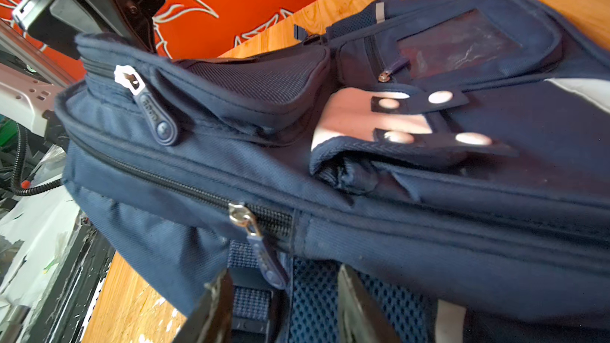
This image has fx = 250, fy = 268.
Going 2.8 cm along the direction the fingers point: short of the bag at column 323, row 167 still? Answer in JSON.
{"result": true}

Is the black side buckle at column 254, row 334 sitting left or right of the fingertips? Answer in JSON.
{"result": "left"}

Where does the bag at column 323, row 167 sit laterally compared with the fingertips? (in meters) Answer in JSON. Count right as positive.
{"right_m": 0.021}

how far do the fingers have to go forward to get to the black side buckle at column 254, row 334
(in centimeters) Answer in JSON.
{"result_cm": 0.7}

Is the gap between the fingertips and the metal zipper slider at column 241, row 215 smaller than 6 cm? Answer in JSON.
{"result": true}

